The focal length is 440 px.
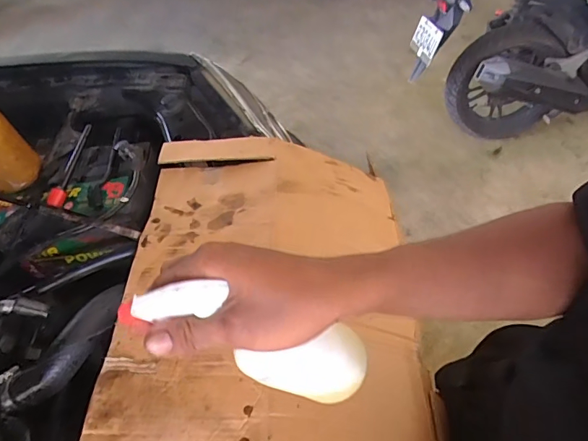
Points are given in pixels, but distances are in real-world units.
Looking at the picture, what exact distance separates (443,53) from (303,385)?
8.471 ft

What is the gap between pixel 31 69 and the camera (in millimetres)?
845

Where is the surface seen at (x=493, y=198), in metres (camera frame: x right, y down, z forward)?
(0.821, -0.098, 1.832)

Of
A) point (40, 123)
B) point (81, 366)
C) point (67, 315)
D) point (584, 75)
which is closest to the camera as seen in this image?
point (81, 366)

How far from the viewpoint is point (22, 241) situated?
666 mm

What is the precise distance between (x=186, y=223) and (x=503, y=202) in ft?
5.020

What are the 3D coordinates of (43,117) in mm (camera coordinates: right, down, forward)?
(-544, -226, 928)

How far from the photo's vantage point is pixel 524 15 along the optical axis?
1.780 meters

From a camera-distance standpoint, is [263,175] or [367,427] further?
[263,175]

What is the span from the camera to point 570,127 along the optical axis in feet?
6.499

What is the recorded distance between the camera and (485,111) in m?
2.026

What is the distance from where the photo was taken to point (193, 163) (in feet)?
2.344

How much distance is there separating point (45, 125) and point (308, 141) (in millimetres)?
1444

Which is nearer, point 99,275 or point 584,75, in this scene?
point 99,275

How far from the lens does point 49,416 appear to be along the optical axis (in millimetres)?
583

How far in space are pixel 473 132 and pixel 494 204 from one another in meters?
0.442

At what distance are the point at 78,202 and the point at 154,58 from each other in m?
0.326

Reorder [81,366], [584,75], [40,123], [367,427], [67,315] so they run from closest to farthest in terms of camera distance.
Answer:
[367,427], [81,366], [67,315], [40,123], [584,75]

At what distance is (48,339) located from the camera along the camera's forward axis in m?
0.660

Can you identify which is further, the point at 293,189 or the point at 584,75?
the point at 584,75

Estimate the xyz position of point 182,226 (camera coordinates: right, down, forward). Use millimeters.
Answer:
(-164, 7, 645)

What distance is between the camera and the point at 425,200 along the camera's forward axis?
182.3 centimetres

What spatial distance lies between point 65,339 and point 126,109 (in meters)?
0.459
